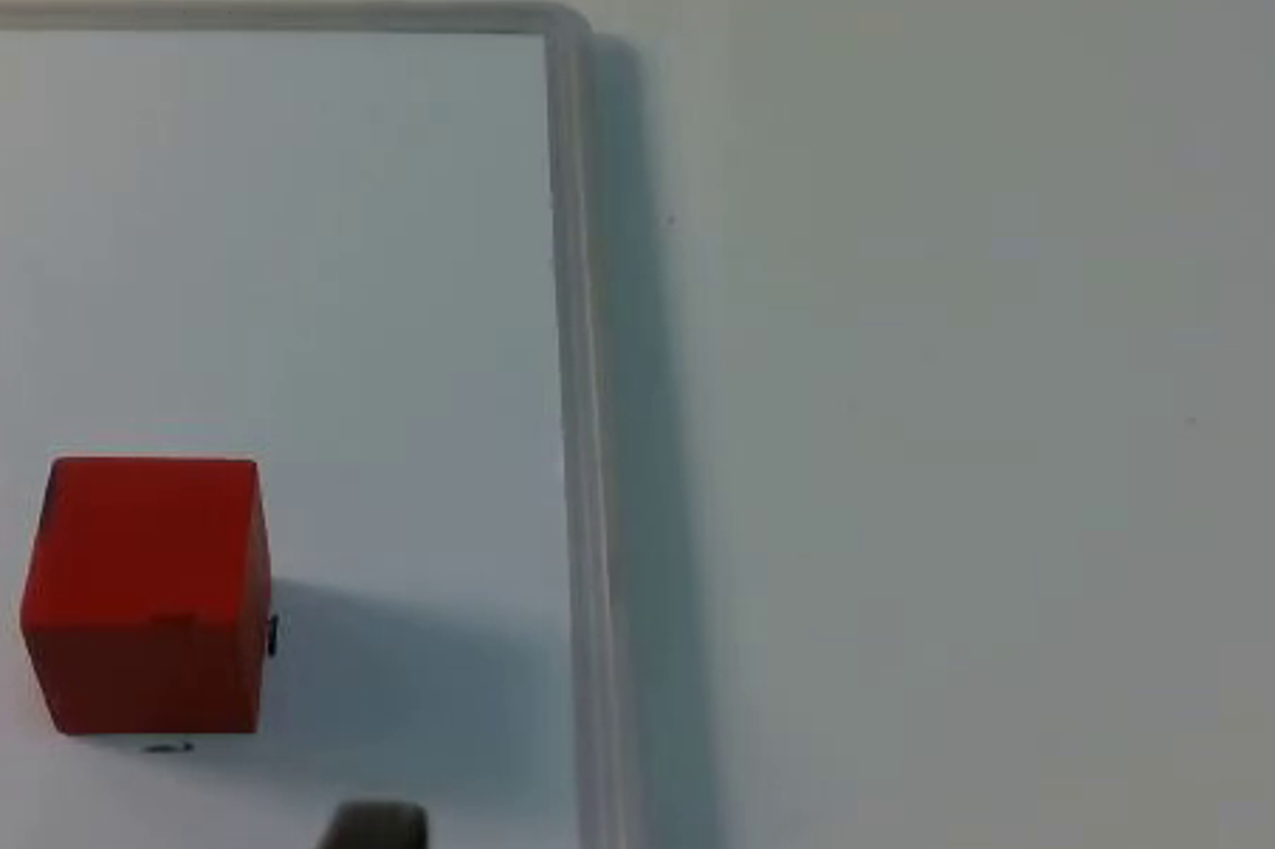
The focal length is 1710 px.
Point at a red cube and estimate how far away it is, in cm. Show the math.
Location: (148, 585)
Opposite edges: (145, 458), (145, 731)
Size in pixels = 731 - 458 = 273 px
True size ≈ 6.7 cm
Distance = focal length × true size / size in pixels = 1710 × 6.7 / 273 = 42.0 cm
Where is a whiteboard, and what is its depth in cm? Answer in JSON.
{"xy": [210, 241], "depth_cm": 54.4}
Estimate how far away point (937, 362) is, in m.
0.519
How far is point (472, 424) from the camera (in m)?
0.495
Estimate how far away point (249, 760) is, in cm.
42.3
